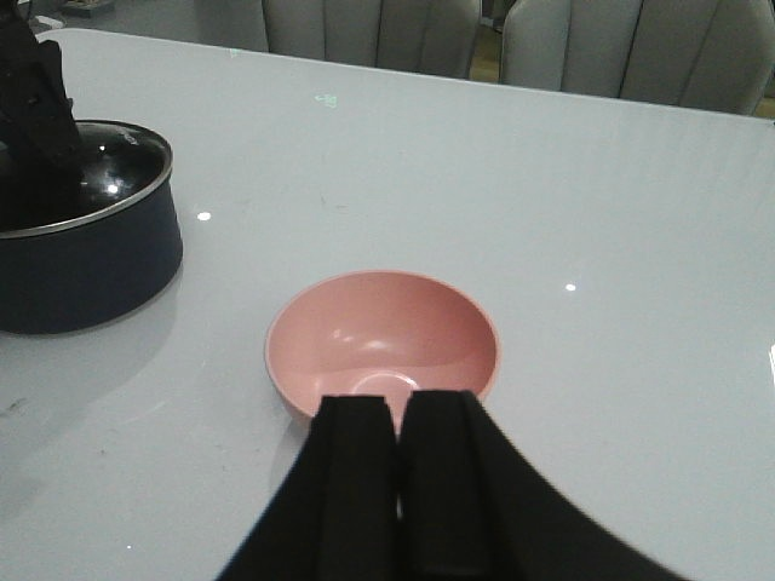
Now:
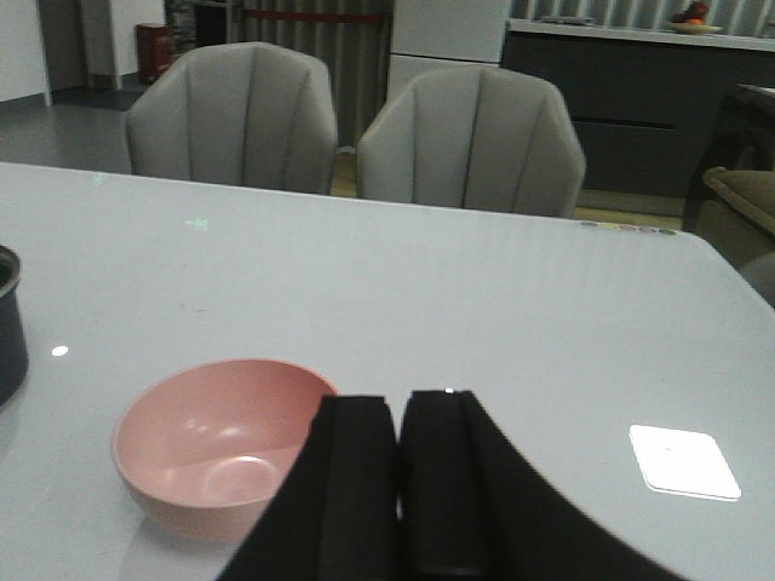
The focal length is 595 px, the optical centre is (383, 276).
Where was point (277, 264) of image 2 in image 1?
[417, 160]
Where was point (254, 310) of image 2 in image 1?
[394, 211]
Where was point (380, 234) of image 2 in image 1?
[529, 128]
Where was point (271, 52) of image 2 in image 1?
out of view
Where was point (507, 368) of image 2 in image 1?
[673, 298]
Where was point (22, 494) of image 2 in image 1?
[182, 383]
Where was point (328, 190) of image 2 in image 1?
[467, 71]
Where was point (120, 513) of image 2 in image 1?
[270, 412]
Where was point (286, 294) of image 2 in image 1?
[426, 195]
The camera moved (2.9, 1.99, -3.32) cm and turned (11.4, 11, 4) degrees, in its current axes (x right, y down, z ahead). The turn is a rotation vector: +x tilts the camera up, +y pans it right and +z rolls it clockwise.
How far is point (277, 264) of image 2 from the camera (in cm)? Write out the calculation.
Same point in image 1: (417, 160)
Lens distortion: small
Without the rotation = (417, 160) rotated by (-11.4, -11, -4) degrees = (298, 282)
Parallax in x = 298 - 277 = 21 px
Pixels from centre = 298 - 383 = -85 px
Depth = (focal length * move right - pixels from centre * move ahead) / parallax = (595 * 2.9 - (-85) * (-3.32)) / 21 = (1725.5 - 282.2) / 21 = 1443.3 / 21 = 68.7 cm
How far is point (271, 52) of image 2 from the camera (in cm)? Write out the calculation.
Same point in image 1: out of view, so can't triangulate
Estimated depth ≈ 141.5 cm
